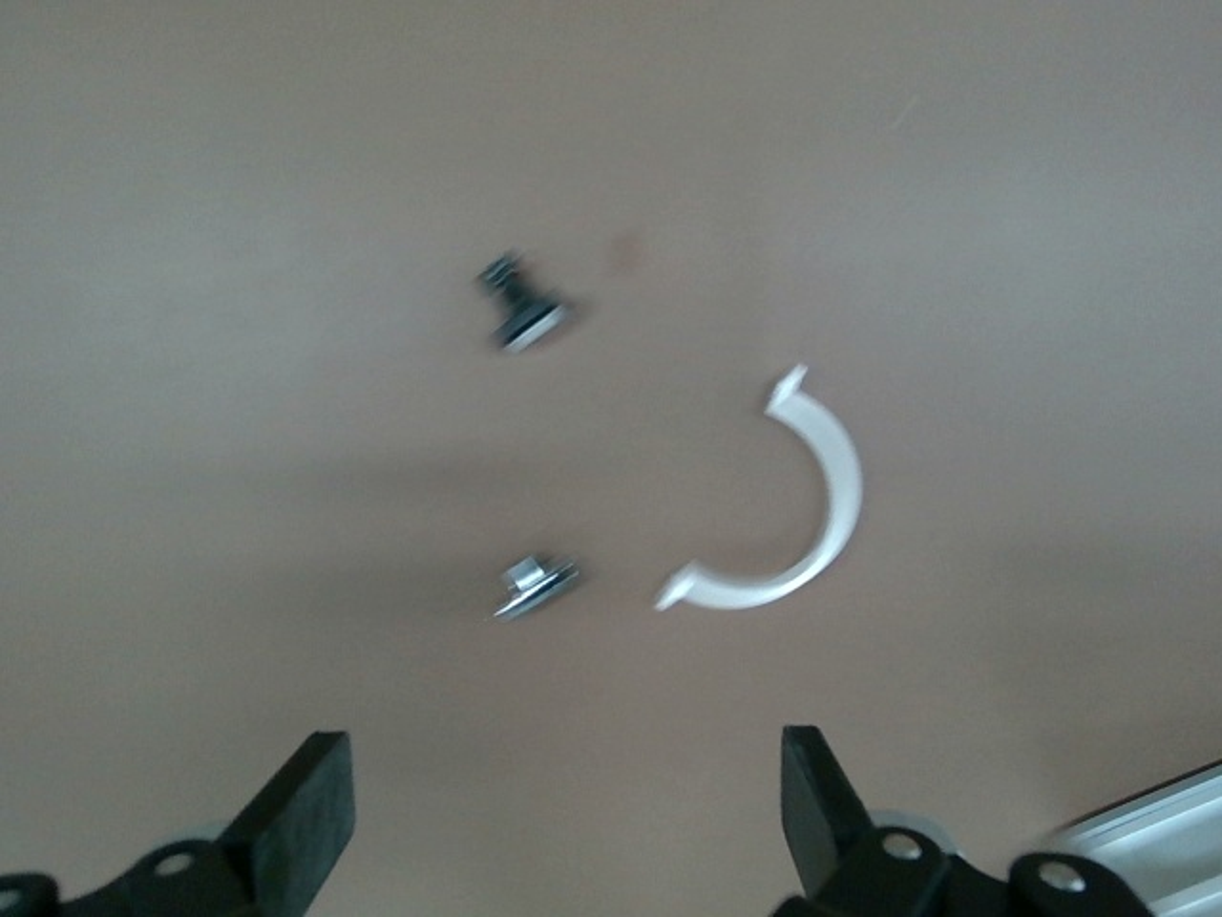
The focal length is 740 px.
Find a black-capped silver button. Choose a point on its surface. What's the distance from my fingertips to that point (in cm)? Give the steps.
Where the fingertips would meet: at (570, 746), depth: about 16.4 cm
Black-capped silver button: at (526, 306), depth: about 54.0 cm
Forward = object depth - fingertip depth = 54.0 - 16.4 = 37.6 cm
Right of the fingertips: about -5.6 cm
Down from the fingertips: about -17.9 cm
Total distance = sqrt(forward^2 + right^2 + down^2) = sqrt(37.6^2 + (-5.6)^2 + (-17.9)^2) = 42.0 cm
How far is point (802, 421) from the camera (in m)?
0.543
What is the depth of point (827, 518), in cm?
55.4
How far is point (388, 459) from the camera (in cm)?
58.0
